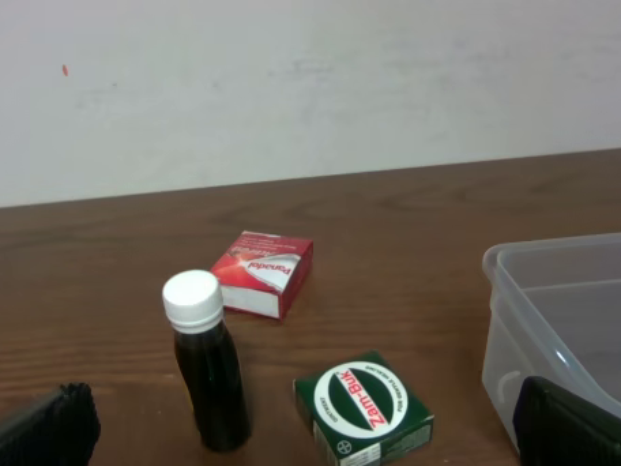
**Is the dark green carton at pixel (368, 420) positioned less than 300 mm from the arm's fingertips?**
yes

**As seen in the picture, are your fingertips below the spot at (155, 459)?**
no

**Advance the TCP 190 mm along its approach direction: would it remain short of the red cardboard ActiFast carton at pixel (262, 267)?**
yes

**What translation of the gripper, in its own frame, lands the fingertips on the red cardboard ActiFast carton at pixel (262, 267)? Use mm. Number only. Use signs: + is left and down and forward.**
[28, 110, 259]

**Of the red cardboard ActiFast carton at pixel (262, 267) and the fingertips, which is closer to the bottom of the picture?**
the fingertips

